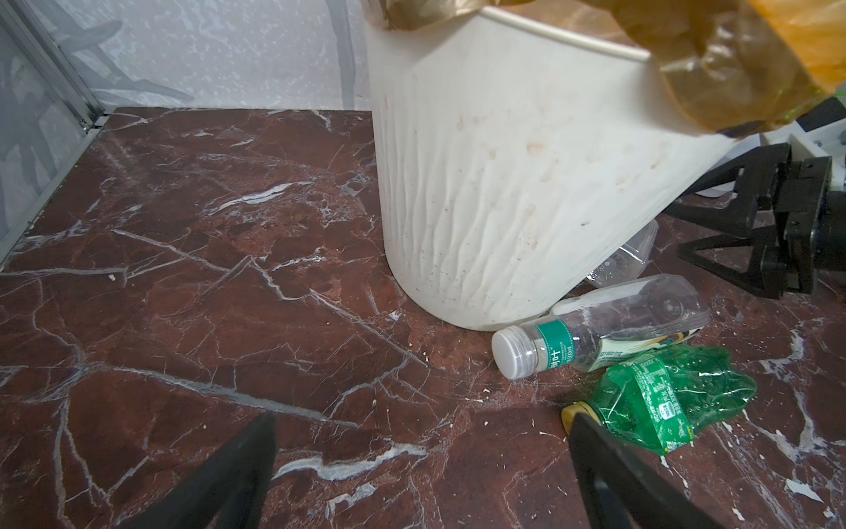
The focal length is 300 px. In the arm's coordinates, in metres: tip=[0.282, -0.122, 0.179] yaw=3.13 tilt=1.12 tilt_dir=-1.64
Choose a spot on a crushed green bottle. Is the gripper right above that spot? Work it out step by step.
Crushed green bottle: at (663, 398)
Where the gripper would land: (391, 477)
Gap right in the image: about 0.218 m
Gap up in the image: about 0.048 m
Image right, in the arm's axes = (cos(yaw), sin(yaw)) = (cos(3.13), sin(3.13)) = (-1.000, 0.012)
Image up, in the arm's axes = (-sin(yaw), cos(yaw)) = (-0.012, -1.000)
Move = gap right * image right + gap up * image up = 0.218 * (-1.000, 0.012) + 0.048 * (-0.012, -1.000) = (-0.219, -0.045) m
Goal = tip + move = (0.282, -0.122) + (-0.219, -0.045) = (0.063, -0.167) m
Length of the move = sqrt((-0.219)^2 + (-0.045)^2) = 0.224 m
Lined up (within 0.02 m)? 0.224 >= 0.02, so no
